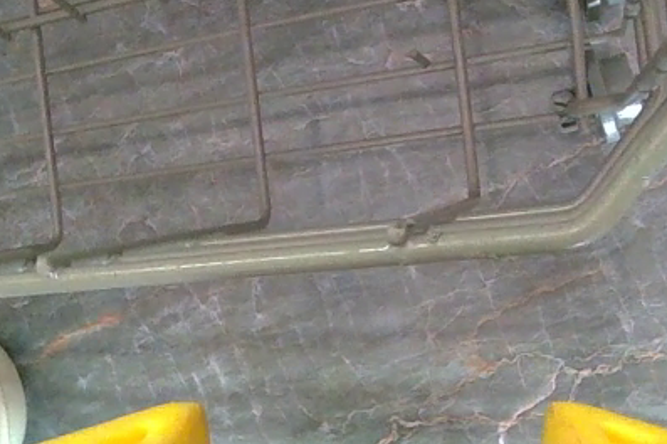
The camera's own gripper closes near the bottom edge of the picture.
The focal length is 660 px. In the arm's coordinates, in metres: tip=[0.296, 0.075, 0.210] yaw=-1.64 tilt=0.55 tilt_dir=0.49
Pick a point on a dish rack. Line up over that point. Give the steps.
Dish rack: at (225, 41)
Where the gripper would land: (518, 272)
Offset right in the picture ≈ -0.138 m
Offset up in the picture ≈ 0.108 m
Picture right, in the arm's axes = (cos(yaw), sin(yaw)) = (cos(-1.64), sin(-1.64)) = (-0.069, -0.998)
Picture up, in the arm's axes = (-sin(yaw), cos(yaw)) = (0.998, -0.069)
Move = offset right × picture right + offset up × picture up = -0.138 × (-0.069, -0.998) + 0.108 × (0.998, -0.069) = (0.117, 0.130) m
Goal = tip + move = (0.296, 0.075) + (0.117, 0.130) = (0.413, 0.205) m
Distance to move = √(0.117² + 0.130²) = 0.175 m
Already lined up (within 0.02 m)? 0.175 ≥ 0.02, so no
